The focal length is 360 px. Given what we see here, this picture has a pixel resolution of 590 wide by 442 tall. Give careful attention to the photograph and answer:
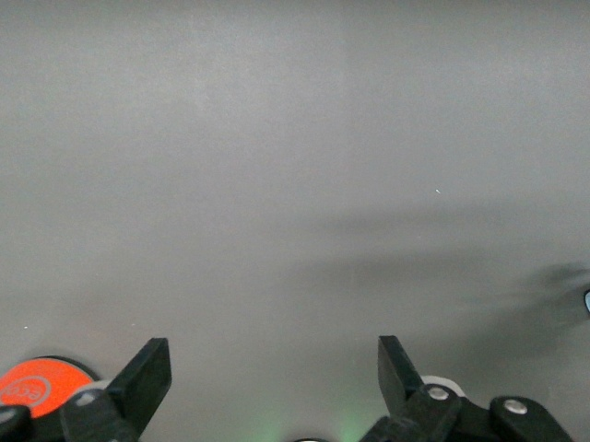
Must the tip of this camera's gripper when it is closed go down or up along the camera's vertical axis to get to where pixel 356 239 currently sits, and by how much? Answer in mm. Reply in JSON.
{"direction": "up", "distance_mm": 38}

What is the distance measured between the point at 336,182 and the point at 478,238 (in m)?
0.249

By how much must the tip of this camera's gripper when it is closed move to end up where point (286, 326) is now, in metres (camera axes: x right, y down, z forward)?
(-0.010, 0.111, 0.446)

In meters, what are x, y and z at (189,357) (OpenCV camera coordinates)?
(-0.191, 0.234, 0.626)

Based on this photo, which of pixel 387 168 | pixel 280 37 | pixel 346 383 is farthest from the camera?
pixel 346 383

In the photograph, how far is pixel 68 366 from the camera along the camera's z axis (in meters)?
0.600

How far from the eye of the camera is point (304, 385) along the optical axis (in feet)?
2.099

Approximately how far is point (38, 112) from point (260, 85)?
332 mm

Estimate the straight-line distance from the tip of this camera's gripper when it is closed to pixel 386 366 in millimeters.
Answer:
52

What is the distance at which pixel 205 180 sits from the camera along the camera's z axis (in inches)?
21.59

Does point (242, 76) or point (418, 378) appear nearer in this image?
point (418, 378)

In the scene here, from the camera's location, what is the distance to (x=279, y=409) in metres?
0.653

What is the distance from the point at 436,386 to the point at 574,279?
63.8 centimetres

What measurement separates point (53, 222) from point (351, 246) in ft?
1.570

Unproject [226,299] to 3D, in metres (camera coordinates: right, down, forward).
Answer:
(-0.120, 0.125, 0.598)

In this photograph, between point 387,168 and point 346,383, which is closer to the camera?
point 387,168

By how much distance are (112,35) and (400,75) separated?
0.412 meters

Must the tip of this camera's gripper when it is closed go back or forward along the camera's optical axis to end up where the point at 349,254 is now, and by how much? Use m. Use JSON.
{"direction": "forward", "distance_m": 0.414}

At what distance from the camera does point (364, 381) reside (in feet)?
2.093

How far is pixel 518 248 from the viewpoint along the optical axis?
577mm

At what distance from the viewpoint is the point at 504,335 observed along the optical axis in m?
0.615

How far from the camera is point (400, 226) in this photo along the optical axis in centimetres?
56.7

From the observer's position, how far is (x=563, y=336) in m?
0.616

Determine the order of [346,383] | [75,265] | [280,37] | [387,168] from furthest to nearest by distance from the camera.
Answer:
[346,383] → [75,265] → [387,168] → [280,37]

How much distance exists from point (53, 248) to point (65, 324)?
13.8 centimetres

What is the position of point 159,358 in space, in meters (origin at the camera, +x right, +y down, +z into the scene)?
(-0.055, 0.053, 0.140)

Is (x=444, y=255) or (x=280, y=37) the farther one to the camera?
(x=444, y=255)
